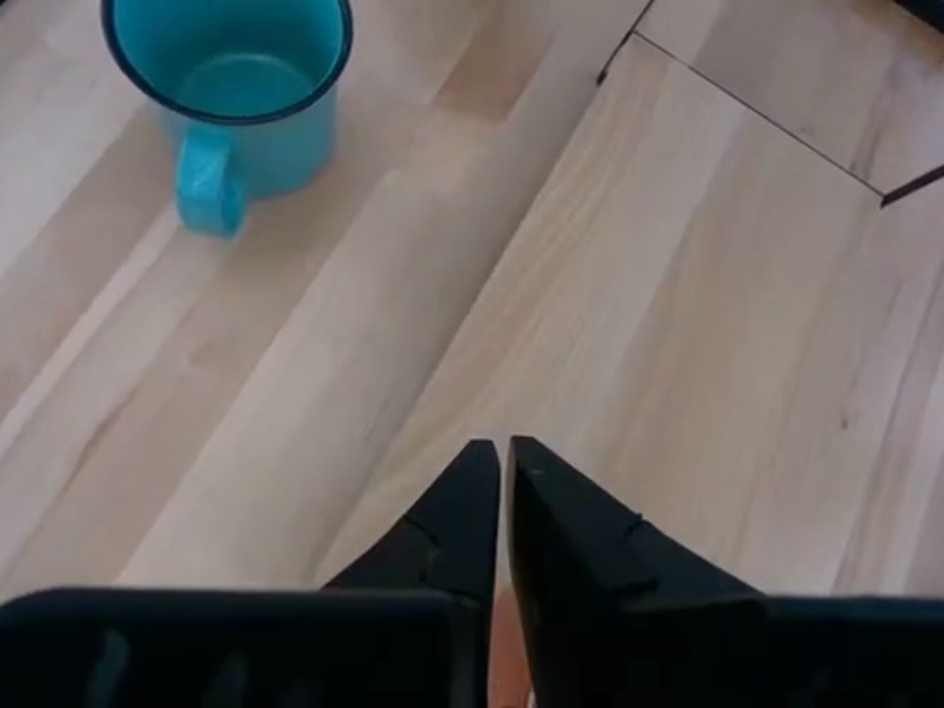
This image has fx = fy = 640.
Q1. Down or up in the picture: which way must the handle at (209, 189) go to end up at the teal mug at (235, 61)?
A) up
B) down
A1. A) up

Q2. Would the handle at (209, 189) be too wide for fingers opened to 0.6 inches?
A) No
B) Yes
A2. B) Yes

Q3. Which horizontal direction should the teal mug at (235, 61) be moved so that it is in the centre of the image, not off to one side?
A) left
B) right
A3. B) right

